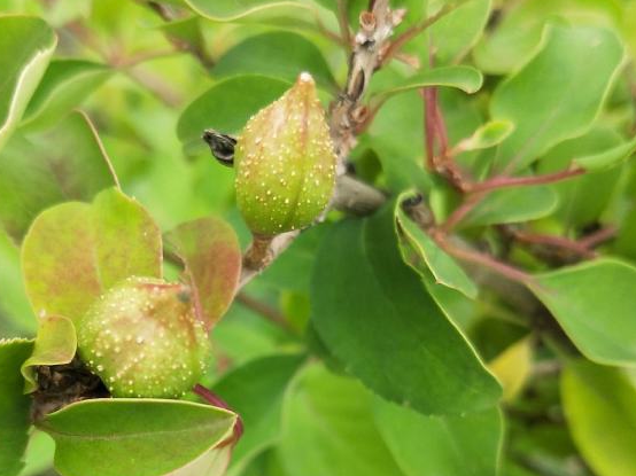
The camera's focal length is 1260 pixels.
camera proximity the speckled fruit capsule at <285, 162> vs the reddish stem at <524, 180>: the speckled fruit capsule
camera proximity the spot at <412, 325> vs the spot at <79, 463>: the spot at <79, 463>
distance camera to the spot at <405, 112>: 150 mm
